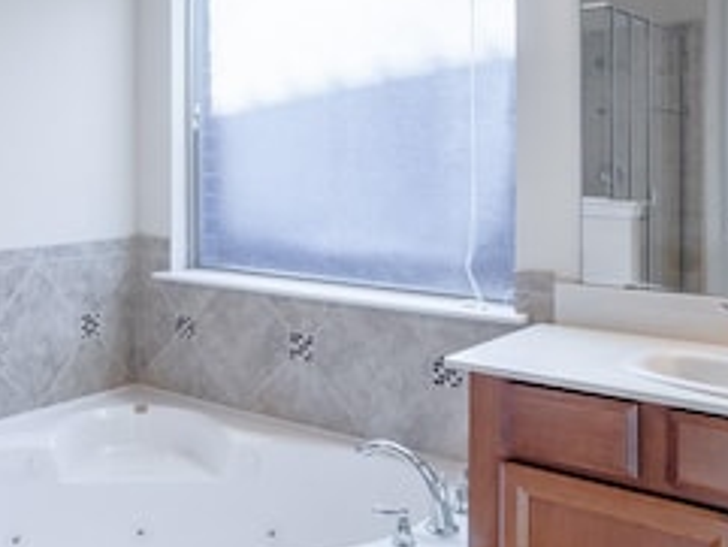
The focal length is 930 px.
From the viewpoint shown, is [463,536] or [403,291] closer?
[463,536]

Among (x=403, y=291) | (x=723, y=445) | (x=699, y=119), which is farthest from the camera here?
(x=403, y=291)

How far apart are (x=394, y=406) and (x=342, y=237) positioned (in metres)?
0.59

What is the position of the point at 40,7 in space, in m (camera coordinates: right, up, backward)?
(-1.09, 0.90, -2.94)

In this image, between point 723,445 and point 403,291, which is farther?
point 403,291

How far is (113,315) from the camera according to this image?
336 centimetres

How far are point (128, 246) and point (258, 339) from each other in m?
0.63

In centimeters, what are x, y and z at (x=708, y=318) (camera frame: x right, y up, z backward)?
(81, -9, -262)

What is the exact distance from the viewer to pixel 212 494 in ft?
9.74

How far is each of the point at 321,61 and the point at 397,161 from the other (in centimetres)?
44

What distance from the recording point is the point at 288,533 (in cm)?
293

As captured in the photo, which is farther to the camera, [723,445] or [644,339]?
[644,339]

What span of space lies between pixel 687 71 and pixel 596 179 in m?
0.35

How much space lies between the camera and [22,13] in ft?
9.44

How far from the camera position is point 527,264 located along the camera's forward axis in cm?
281

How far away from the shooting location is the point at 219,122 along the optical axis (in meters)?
3.41

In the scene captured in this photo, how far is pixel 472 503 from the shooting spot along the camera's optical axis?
2.34m

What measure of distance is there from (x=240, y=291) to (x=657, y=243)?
1.29 m

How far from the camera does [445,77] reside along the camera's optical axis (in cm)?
298

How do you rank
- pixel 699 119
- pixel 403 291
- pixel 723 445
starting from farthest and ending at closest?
pixel 403 291 → pixel 699 119 → pixel 723 445

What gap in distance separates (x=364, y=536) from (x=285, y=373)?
1.89 ft

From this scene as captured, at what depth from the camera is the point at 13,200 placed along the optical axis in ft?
9.58

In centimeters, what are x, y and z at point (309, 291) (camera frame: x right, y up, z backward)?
(-19, -5, -315)
